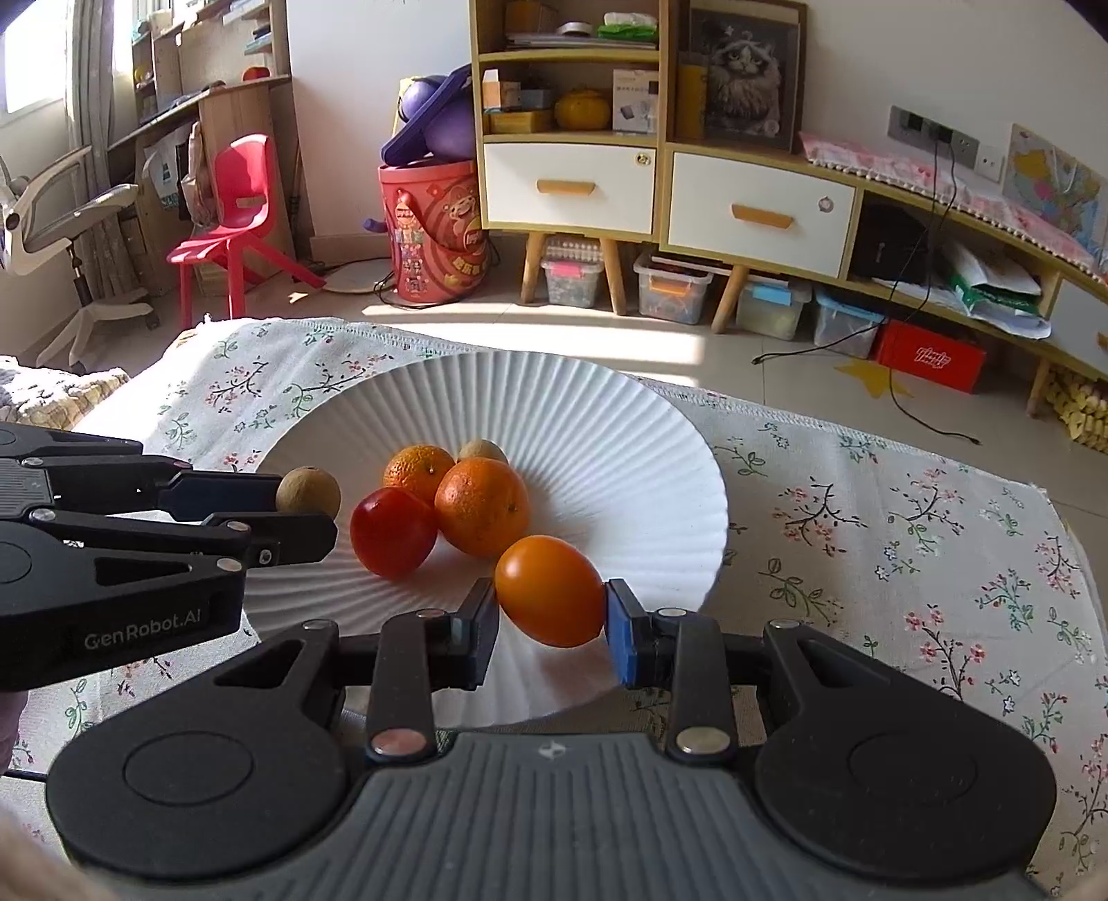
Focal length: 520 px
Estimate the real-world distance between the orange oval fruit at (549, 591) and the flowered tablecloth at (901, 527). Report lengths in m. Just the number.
0.226
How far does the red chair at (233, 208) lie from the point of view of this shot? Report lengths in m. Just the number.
1.145
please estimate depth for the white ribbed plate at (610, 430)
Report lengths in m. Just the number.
0.251
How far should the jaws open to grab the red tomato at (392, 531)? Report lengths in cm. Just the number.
3.4
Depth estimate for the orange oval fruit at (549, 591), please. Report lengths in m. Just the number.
0.130
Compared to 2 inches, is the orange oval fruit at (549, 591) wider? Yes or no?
no
